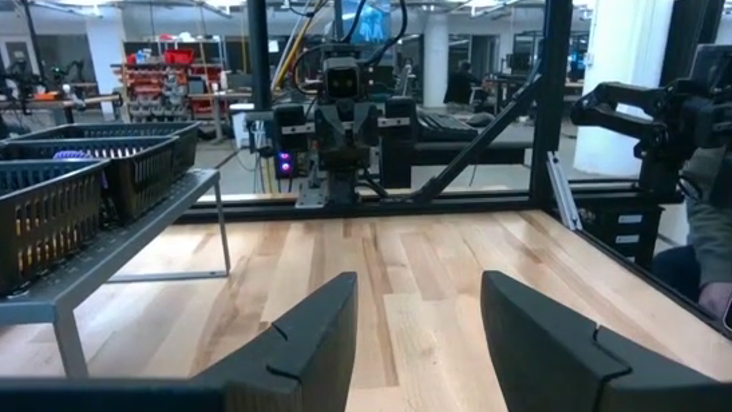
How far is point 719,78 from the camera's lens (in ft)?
2.10

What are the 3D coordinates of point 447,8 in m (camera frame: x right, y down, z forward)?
(0.702, -1.686, 3.688)

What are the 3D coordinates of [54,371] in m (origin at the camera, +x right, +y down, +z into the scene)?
(-0.277, 0.147, 0.390)

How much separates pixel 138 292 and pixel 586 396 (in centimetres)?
56.4

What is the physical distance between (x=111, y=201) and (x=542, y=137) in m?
0.66

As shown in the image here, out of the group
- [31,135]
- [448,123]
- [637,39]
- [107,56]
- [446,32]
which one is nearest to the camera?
[31,135]

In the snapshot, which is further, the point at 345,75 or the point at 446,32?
the point at 446,32

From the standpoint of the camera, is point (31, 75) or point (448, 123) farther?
point (31, 75)

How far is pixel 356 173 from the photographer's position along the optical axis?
0.77 meters

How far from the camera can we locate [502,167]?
1.05 metres

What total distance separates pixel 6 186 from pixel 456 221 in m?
0.59

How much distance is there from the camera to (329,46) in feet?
1.97

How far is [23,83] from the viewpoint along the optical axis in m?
4.03

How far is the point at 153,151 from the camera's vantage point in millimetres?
372

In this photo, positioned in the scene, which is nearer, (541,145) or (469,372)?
(469,372)

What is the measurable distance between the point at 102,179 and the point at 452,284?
0.38 metres

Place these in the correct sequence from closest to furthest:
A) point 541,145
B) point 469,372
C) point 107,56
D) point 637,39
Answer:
1. point 469,372
2. point 541,145
3. point 637,39
4. point 107,56

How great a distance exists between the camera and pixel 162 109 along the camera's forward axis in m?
4.18

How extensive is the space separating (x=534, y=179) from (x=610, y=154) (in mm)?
3130

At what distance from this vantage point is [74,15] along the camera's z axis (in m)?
3.99

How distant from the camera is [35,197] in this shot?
0.24 meters

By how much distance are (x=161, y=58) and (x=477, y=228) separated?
13.686 ft

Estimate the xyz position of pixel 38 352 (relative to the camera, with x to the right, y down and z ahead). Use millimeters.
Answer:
(-310, 139, 417)
